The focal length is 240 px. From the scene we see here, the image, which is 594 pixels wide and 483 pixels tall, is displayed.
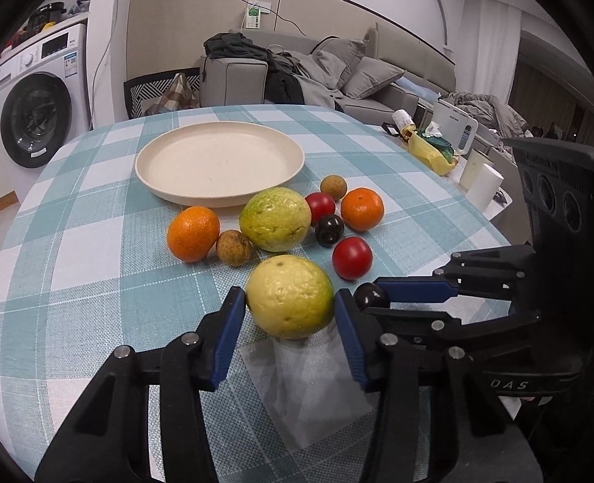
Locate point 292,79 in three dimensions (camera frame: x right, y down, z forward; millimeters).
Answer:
(-14, -782, 949)

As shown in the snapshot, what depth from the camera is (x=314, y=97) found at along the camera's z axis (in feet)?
3.281

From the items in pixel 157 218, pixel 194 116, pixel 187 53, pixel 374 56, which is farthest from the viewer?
pixel 374 56

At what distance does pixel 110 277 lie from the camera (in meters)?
0.140

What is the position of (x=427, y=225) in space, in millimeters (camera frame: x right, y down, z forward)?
(159, -18, 255)

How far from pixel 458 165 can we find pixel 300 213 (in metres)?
0.904

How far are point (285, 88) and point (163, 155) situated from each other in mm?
897

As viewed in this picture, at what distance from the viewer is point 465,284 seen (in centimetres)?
12.8

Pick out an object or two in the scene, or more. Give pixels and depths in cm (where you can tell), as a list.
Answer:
- washing machine [34, 94]
- large yellow-green guava [289, 295]: 11.1 cm
- sofa [234, 81]: 78.6 cm
- teal checked cloth [84, 268]
- clear plastic sheet [311, 391]
- empty cream plate [219, 167]: 25.8 cm

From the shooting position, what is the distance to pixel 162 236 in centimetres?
17.8

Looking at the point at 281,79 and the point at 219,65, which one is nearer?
the point at 219,65

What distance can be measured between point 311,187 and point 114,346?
24.4 centimetres

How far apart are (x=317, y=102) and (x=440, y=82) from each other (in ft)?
8.466

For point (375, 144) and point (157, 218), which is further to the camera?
point (375, 144)

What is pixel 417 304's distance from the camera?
0.173 metres

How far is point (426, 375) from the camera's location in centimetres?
6.4

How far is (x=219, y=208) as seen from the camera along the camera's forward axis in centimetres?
21.1

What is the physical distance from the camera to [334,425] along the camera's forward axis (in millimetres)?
104
